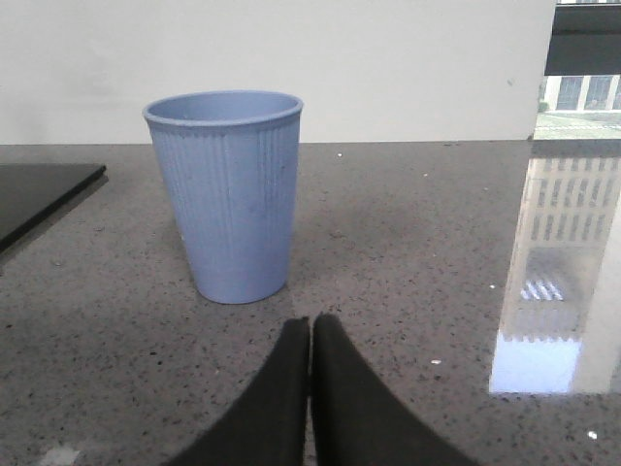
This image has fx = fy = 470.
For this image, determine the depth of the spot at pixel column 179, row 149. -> approximately 225 mm
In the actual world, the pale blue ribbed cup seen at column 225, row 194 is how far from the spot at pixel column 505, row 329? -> approximately 159 mm
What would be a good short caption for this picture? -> Blue cup on a speckled countertop
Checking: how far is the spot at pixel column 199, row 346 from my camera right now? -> approximately 240 mm
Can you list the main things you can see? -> A blue cup, a speckled countertop, a flat black object, a white wall
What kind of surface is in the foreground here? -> It is a dark, speckled, shiny countertop that looks like stone.
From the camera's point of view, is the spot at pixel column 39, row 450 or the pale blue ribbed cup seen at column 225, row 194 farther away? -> the pale blue ribbed cup seen at column 225, row 194
